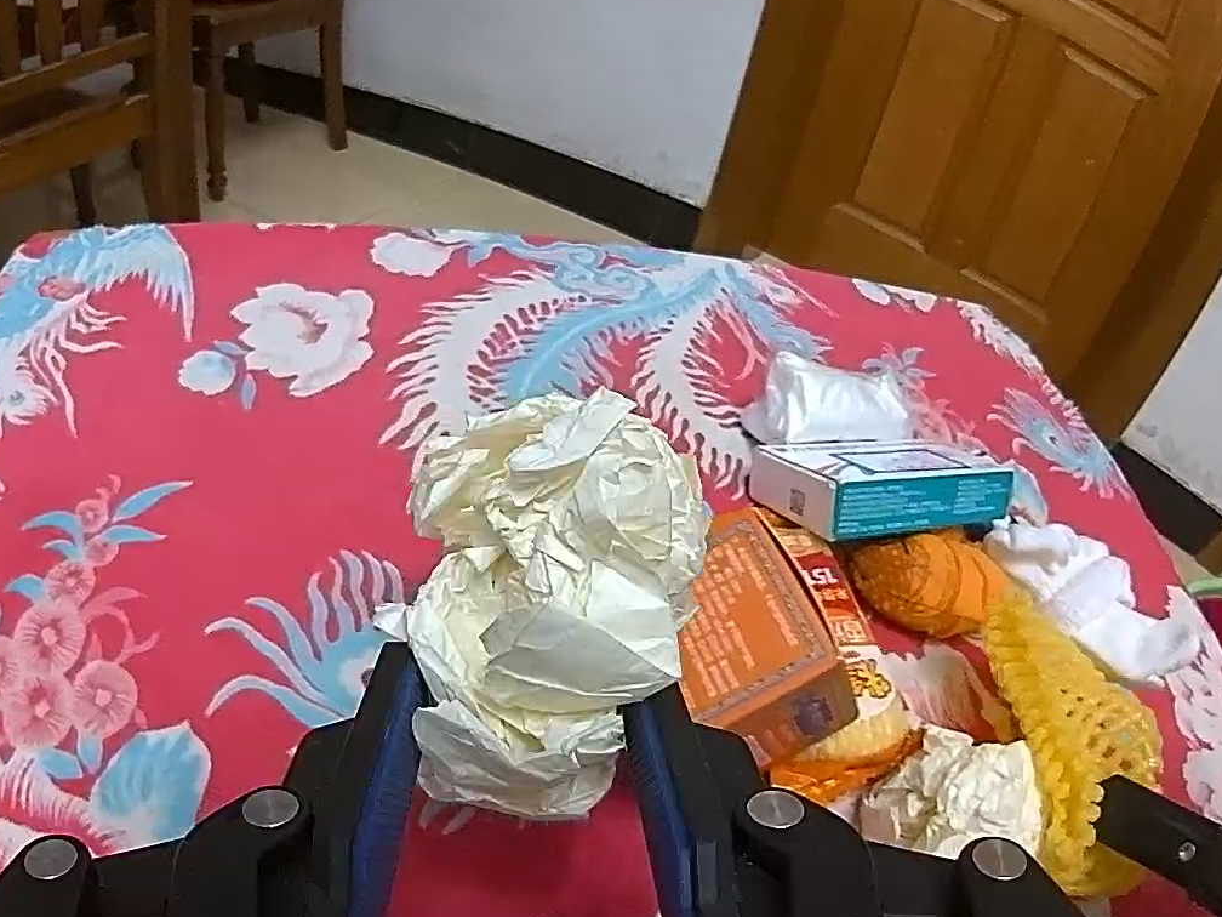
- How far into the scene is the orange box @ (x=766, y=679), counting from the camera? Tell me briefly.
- The orange box @ (x=766, y=679) sits 5.7 in from the camera.
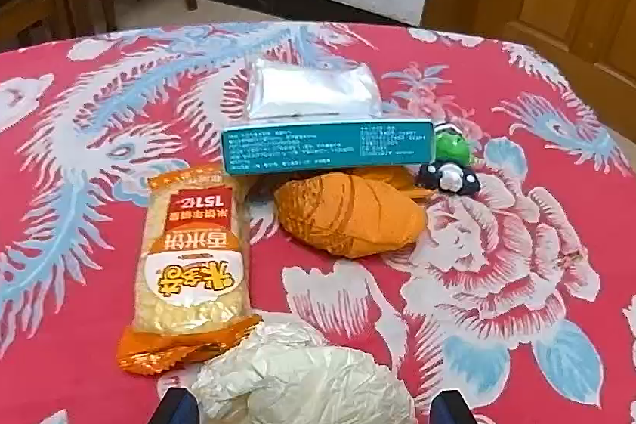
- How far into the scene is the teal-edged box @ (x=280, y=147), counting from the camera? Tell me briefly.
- The teal-edged box @ (x=280, y=147) sits 7.2 in from the camera.
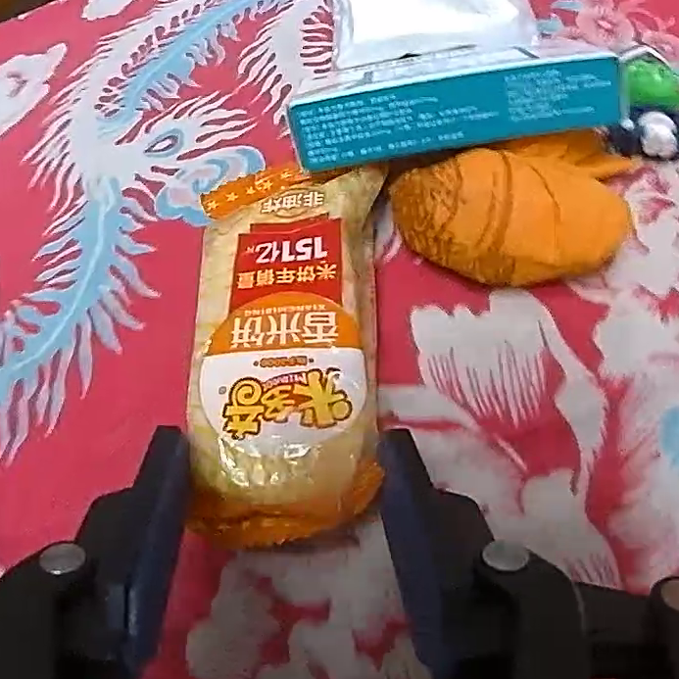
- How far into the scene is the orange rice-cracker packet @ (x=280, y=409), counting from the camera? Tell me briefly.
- The orange rice-cracker packet @ (x=280, y=409) sits 4.7 in from the camera.
